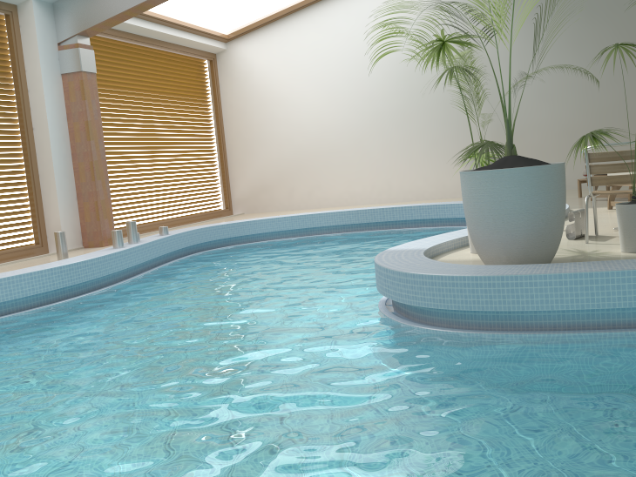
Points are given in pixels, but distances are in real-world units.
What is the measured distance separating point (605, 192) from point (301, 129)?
8.72 metres

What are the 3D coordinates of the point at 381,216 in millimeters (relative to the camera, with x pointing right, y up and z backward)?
(926, 325, -11285)

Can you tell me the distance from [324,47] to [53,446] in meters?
11.5

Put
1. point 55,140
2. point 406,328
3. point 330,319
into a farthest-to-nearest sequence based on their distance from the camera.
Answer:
point 55,140 > point 330,319 > point 406,328

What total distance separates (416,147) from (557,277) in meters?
9.49

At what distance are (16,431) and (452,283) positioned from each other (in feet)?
7.77

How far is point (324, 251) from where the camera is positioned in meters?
9.23

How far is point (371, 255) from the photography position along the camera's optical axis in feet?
27.7

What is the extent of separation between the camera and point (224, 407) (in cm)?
342

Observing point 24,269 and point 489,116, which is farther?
point 489,116

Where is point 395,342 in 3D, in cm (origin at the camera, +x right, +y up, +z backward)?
(43, -58, -432)

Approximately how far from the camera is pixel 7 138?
9.48m

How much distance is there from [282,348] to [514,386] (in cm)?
155

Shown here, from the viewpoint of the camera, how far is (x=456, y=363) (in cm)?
376

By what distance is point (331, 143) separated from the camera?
1389 cm

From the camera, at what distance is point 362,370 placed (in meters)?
3.81

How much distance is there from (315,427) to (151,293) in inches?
173

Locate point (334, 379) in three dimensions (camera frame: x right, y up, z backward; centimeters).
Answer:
(8, -67, -370)

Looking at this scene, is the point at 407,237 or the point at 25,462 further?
the point at 407,237

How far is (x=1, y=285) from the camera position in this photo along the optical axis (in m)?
6.57

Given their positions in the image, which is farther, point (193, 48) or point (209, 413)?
point (193, 48)

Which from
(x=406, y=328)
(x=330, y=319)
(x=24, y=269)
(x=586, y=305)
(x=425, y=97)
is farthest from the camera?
(x=425, y=97)

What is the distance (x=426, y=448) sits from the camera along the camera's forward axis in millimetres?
2699
